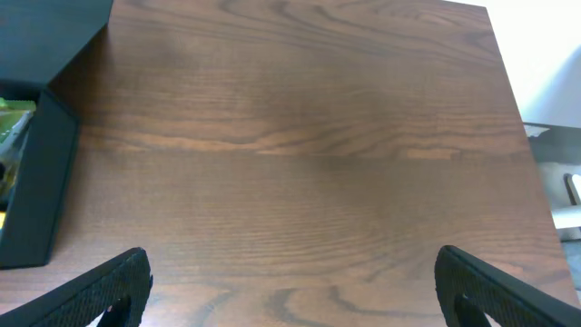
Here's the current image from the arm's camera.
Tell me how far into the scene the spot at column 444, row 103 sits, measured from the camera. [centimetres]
Approx. 51.8 centimetres
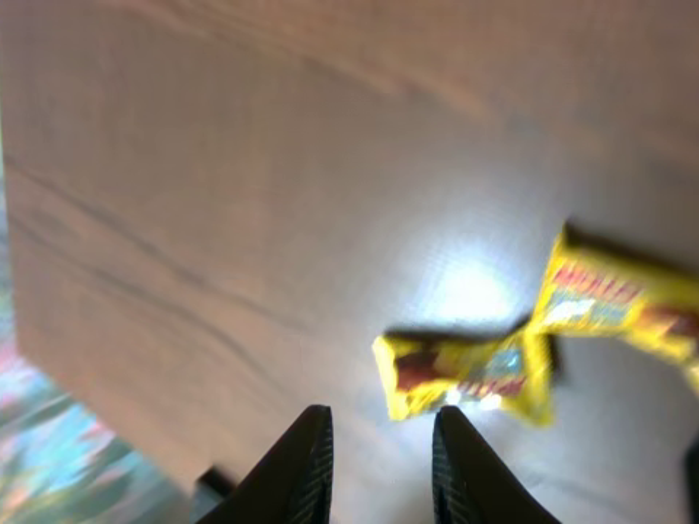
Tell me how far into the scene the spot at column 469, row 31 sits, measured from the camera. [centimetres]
Approx. 24.9 centimetres
